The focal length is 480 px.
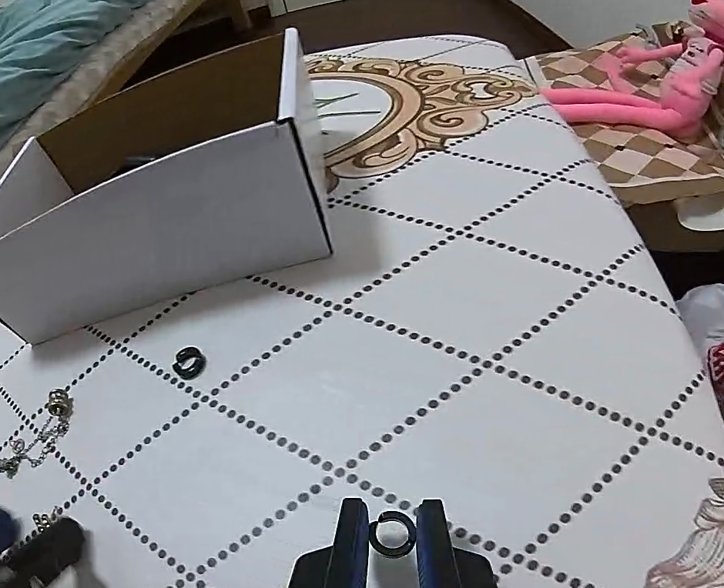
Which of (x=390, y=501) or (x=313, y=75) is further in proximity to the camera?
(x=313, y=75)

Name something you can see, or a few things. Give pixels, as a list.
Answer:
- small black ring [392, 532]

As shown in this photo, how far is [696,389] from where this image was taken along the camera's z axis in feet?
0.454

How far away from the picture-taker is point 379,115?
284 millimetres

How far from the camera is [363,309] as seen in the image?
18.6cm

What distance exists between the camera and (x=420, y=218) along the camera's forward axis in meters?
0.215

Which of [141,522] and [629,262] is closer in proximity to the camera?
[141,522]

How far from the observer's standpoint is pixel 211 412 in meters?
0.169

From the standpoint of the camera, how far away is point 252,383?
17.3 cm

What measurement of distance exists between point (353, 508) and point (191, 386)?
3.90 inches

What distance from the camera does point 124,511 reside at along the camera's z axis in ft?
0.486

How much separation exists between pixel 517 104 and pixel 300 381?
218 millimetres

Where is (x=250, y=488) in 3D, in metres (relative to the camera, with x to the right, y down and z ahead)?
(-0.038, 0.064, 0.146)

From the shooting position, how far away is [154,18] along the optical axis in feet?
3.174

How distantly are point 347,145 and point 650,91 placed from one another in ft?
2.381

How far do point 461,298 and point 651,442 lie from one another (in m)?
0.089

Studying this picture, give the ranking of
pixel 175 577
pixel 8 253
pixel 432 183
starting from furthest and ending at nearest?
1. pixel 432 183
2. pixel 8 253
3. pixel 175 577

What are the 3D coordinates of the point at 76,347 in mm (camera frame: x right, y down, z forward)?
(-144, 20, 208)
